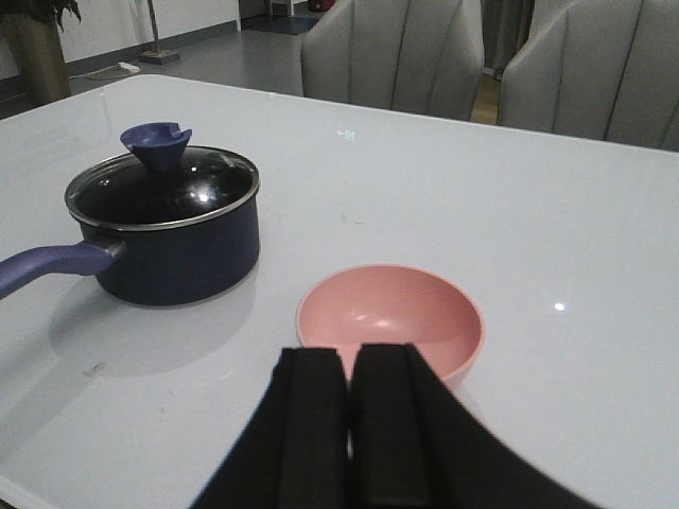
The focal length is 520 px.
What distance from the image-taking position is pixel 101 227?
1.390 feet

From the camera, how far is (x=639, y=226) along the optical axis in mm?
599

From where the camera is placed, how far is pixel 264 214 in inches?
24.31

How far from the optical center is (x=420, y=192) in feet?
2.207

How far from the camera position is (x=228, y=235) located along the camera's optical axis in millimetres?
457

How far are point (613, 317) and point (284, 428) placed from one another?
46.1 cm

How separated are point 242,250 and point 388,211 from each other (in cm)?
21.3

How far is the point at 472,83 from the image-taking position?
121.7 centimetres

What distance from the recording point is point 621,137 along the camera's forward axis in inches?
46.58

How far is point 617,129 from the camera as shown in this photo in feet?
3.884

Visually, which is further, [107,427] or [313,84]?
[313,84]

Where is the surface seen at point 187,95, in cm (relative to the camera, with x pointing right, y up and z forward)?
(-28.8, 28.2, 101.2)

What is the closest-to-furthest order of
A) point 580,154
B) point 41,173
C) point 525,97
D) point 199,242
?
point 199,242 → point 41,173 → point 580,154 → point 525,97

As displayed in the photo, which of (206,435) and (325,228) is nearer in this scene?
(206,435)

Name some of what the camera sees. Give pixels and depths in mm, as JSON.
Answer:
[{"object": "bowl", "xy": [392, 319], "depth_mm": 437}]

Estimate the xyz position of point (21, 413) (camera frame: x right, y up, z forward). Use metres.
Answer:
(-0.224, -0.122, 0.375)

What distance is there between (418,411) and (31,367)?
418 mm

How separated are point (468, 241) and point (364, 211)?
0.129 metres
